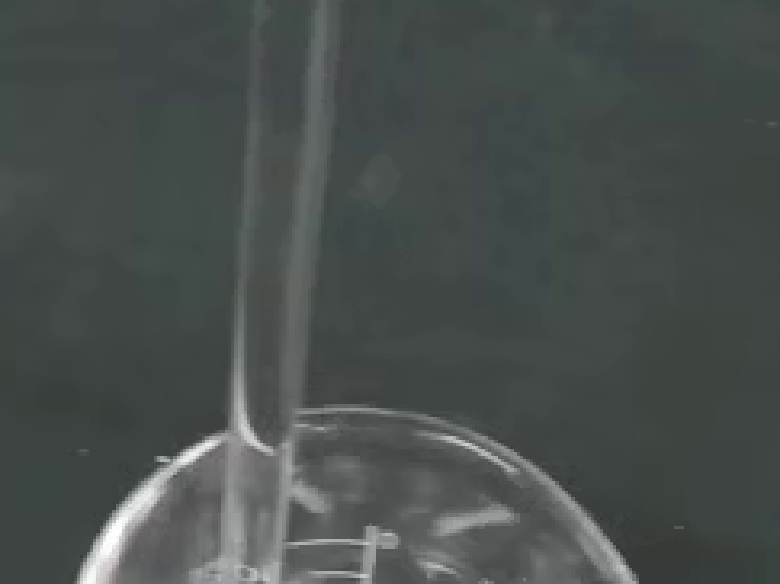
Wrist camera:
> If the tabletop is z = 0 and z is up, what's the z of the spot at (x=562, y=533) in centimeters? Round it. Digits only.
9
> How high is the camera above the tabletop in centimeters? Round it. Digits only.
30
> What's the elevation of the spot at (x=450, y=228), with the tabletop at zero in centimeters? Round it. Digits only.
0
